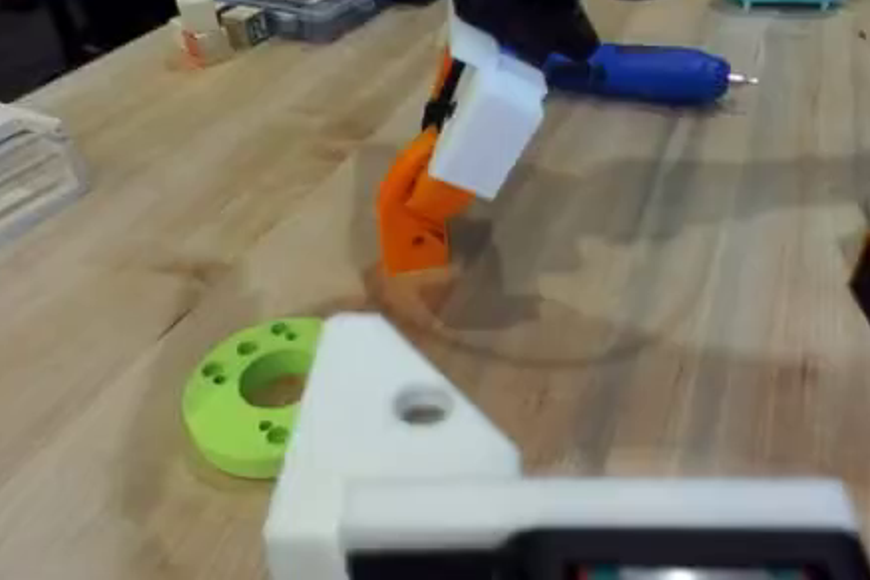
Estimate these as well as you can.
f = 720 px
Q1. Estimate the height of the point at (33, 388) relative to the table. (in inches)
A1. 0.0

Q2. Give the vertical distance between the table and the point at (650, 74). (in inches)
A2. 1.2

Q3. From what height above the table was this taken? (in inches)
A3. 11.4

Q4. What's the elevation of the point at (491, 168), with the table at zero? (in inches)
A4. 4.4

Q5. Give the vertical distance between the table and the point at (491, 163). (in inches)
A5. 4.5

